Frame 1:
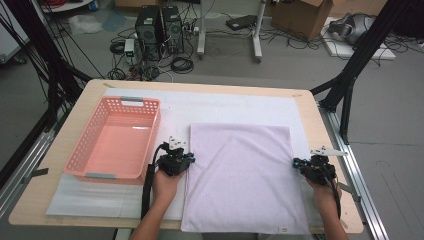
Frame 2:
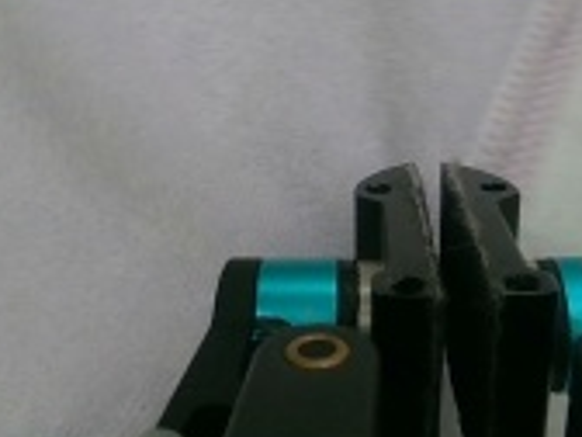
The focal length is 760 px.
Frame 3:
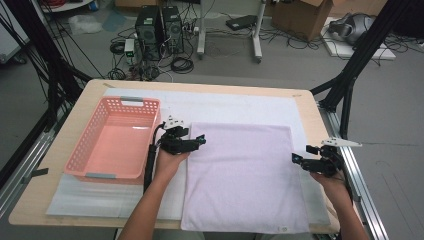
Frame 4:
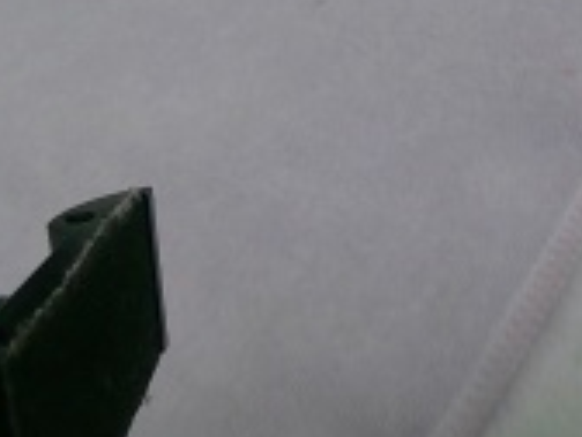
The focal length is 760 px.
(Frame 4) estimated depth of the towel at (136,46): 22.2cm.
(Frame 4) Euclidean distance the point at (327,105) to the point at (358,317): 6.1cm.
